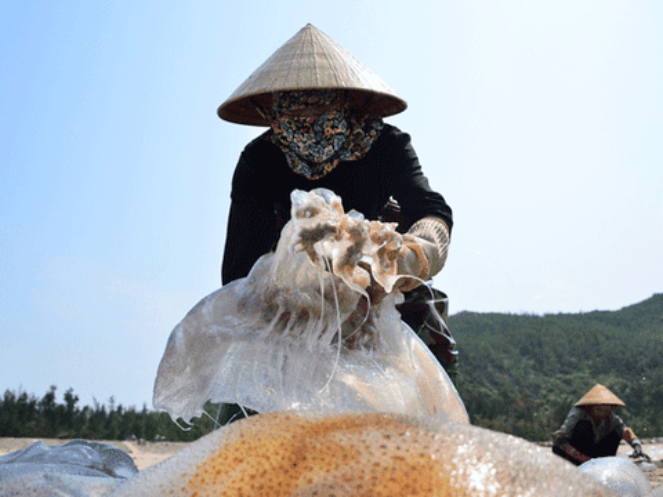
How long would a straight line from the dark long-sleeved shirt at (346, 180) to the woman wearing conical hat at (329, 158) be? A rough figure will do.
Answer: 0.1 meters.
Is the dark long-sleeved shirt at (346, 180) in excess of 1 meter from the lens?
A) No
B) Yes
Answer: B
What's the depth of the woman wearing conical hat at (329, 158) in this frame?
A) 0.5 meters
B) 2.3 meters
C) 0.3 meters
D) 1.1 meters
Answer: B
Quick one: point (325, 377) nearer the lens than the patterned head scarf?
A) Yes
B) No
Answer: A
